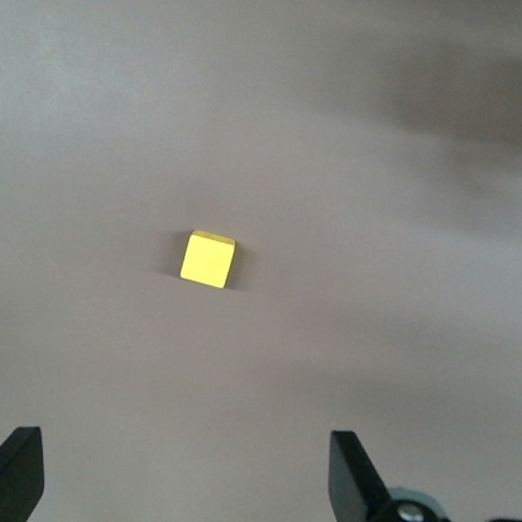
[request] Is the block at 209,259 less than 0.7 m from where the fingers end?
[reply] Yes
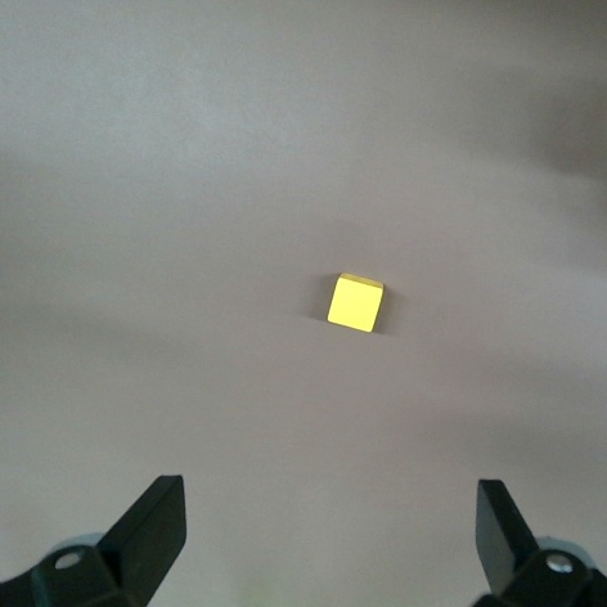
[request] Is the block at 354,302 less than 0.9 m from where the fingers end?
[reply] Yes
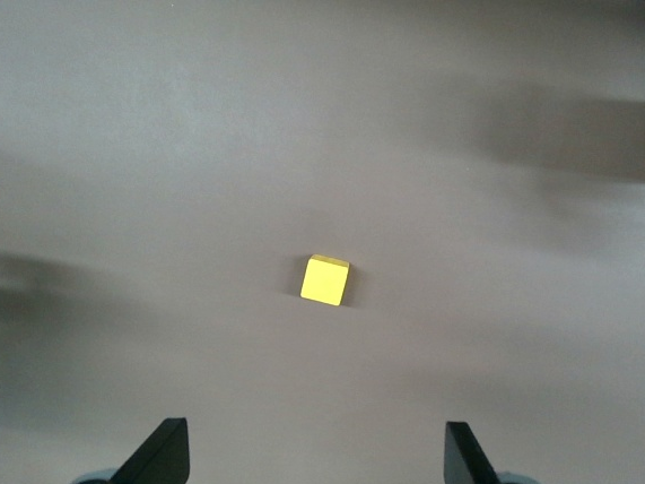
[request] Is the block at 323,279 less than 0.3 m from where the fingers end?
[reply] No
